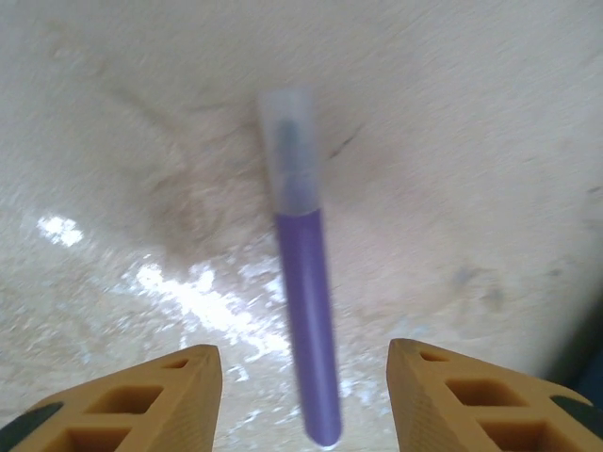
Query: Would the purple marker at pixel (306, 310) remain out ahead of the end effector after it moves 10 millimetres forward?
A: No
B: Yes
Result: B
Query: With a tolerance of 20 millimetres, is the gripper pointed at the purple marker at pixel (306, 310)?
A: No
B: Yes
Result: B
